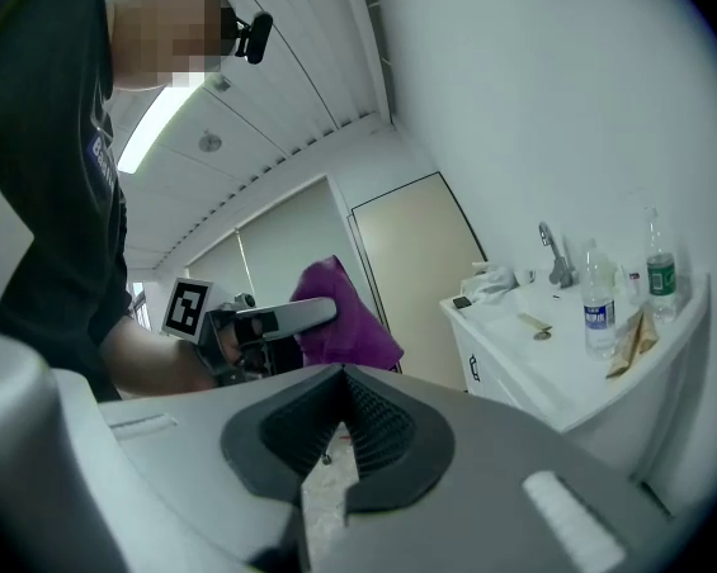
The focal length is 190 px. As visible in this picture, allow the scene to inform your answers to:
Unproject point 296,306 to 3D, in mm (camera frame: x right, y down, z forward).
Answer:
(-61, 20, 185)

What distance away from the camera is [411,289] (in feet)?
5.074

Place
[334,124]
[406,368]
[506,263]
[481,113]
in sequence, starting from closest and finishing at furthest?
1. [481,113]
2. [506,263]
3. [406,368]
4. [334,124]

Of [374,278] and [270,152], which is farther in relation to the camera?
[270,152]

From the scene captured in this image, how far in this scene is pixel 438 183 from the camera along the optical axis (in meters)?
1.532

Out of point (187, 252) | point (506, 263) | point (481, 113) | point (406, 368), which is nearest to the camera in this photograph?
point (481, 113)

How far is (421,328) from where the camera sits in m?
1.498

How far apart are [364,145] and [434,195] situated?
3.976ft

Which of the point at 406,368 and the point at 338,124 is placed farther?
the point at 338,124

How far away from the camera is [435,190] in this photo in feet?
5.046

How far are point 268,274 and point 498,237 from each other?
2.780 metres

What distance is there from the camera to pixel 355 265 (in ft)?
7.852

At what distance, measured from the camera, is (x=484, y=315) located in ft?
2.786

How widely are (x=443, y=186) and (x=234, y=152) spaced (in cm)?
226.8

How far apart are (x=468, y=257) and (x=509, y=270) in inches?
22.34

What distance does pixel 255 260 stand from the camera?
2.727 metres

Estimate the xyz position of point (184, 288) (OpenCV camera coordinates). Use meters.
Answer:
(-0.189, 0.005, 0.165)

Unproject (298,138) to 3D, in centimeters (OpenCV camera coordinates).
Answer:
(-71.0, -177.4, 187.0)

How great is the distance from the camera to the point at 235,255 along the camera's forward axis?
281.3cm

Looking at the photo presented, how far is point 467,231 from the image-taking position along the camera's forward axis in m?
1.425

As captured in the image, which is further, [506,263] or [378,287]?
[378,287]

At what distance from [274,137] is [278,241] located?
1.392 m

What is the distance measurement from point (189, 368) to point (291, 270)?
2587 mm
